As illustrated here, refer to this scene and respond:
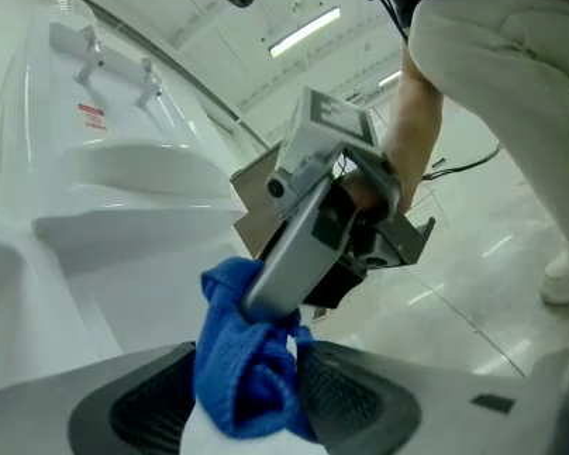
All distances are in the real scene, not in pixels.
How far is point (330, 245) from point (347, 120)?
0.095 m

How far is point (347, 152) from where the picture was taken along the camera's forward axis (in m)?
0.133

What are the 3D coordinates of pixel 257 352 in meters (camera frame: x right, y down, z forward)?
(-0.010, 0.051, 0.078)

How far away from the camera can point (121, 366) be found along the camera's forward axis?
0.165ft

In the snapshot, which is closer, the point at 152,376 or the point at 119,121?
the point at 152,376

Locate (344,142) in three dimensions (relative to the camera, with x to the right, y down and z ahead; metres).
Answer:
(0.039, -0.054, 0.133)

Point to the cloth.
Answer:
[248, 365]

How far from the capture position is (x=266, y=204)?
3.363 ft

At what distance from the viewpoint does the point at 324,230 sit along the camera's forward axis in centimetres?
12.0

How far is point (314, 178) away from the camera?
14.5 cm

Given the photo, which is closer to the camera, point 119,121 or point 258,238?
point 119,121

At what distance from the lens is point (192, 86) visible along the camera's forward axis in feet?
7.720

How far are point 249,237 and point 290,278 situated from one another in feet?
3.164

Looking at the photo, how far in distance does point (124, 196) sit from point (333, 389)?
0.627 ft

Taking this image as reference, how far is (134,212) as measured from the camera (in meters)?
0.152

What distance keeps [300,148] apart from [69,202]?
16.5 centimetres

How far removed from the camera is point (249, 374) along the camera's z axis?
72 millimetres

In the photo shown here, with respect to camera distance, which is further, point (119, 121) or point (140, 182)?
point (119, 121)
